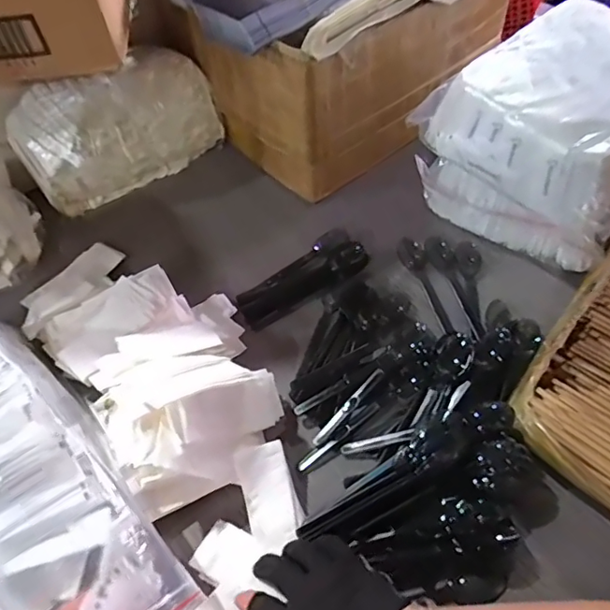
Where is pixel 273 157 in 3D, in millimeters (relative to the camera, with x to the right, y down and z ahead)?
(-42, -202, 724)

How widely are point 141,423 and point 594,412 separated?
16.34 inches

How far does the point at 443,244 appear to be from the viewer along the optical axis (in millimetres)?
660

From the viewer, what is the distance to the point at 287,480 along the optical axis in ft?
1.606

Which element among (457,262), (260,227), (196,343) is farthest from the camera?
(260,227)

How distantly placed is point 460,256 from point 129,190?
0.472 metres

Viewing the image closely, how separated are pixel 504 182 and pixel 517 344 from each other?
7.05 inches

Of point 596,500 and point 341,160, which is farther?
point 341,160

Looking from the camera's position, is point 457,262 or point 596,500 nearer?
point 596,500

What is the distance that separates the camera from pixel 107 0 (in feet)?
1.782

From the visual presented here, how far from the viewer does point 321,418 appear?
548mm

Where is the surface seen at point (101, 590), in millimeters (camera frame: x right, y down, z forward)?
(-152, 215, 404)

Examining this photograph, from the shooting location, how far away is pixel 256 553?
46.7 centimetres

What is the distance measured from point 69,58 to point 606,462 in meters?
0.662

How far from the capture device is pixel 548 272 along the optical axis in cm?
64.0

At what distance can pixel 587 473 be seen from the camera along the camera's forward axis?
0.457m

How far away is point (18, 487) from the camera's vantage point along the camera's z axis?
453 mm

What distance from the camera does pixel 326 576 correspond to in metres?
0.402

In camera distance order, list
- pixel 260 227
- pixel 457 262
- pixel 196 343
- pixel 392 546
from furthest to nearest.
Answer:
pixel 260 227 > pixel 457 262 > pixel 196 343 > pixel 392 546

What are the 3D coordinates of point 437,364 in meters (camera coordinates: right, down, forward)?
(0.137, 0.061, 0.535)

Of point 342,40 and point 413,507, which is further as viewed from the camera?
point 342,40

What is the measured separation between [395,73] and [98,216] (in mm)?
439

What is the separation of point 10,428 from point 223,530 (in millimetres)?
203
